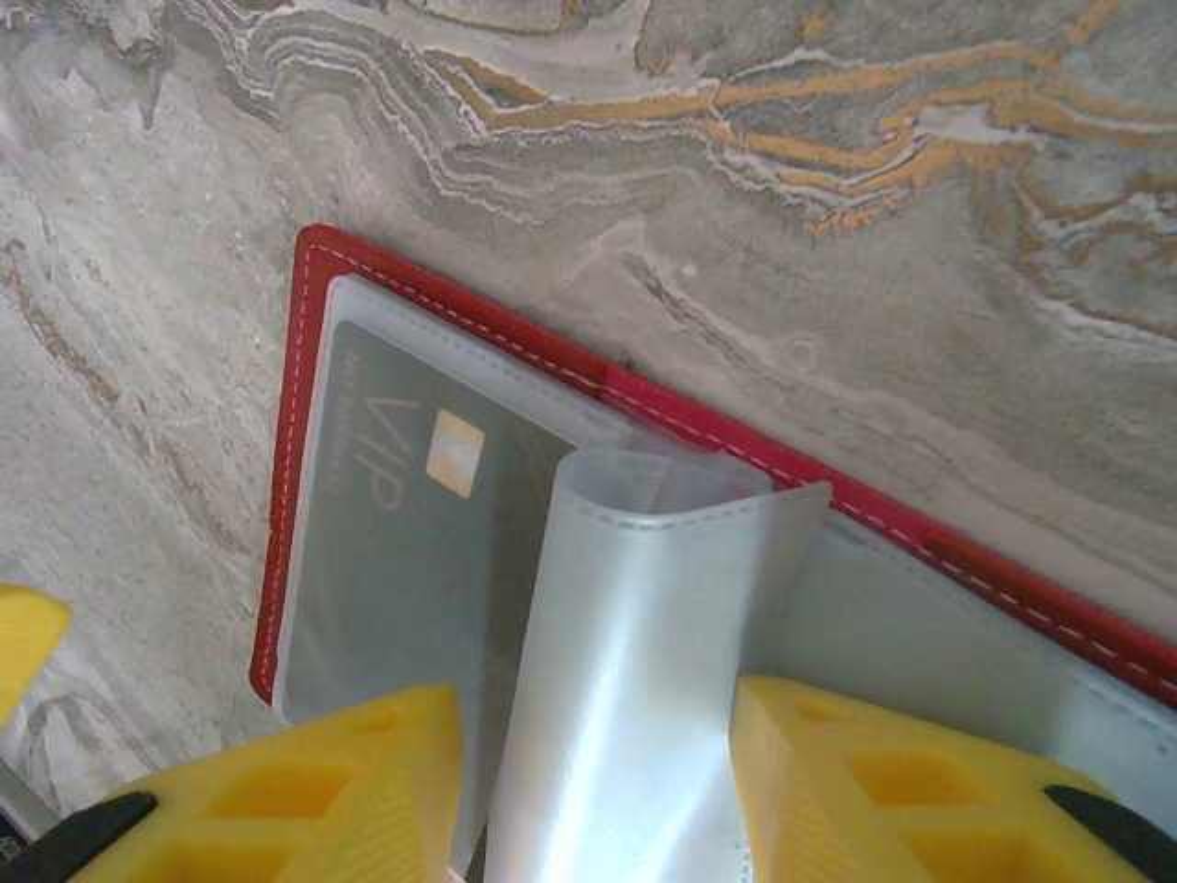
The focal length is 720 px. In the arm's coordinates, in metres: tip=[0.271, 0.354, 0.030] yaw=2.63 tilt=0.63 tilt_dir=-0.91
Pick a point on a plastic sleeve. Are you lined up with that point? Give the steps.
Plastic sleeve: at (635, 628)
Where the gripper would land, going straight down: (599, 714)
Gap right in the picture ≈ 0.012 m
Gap up in the picture ≈ 0.020 m
Picture right, in the arm's axes = (cos(yaw), sin(yaw)) = (cos(2.63), sin(2.63)) = (-0.872, 0.490)
Picture up, in the arm's axes = (-sin(yaw), cos(yaw)) = (-0.490, -0.872)
Move = gap right × picture right + gap up × picture up = 0.012 × (-0.872, 0.490) + 0.020 × (-0.490, -0.872) = (-0.020, -0.012) m
New position = tip + move = (0.271, 0.354) + (-0.020, -0.012) = (0.251, 0.342) m
Length of the move = √((-0.020)² + (-0.012)²) = 0.023 m
Lined up (within 0.02 m)? 0.023 ≥ 0.02, so no
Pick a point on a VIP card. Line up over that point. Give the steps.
VIP card: at (396, 534)
Where the gripper would land, going straight down: (599, 714)
Gap right in the picture ≈ -0.038 m
Gap up in the picture ≈ 0.017 m
Picture right, in the arm's axes = (cos(yaw), sin(yaw)) = (cos(2.63), sin(2.63)) = (-0.872, 0.490)
Picture up, in the arm's axes = (-sin(yaw), cos(yaw)) = (-0.490, -0.872)
Move = gap right × picture right + gap up × picture up = -0.038 × (-0.872, 0.490) + 0.017 × (-0.490, -0.872) = (0.025, -0.033) m
New position = tip + move = (0.271, 0.354) + (0.025, -0.033) = (0.296, 0.321) m
Length of the move = √(0.025² + (-0.033)²) = 0.041 m
Lined up already (within 0.02 m)? 0.041 ≥ 0.02, so no
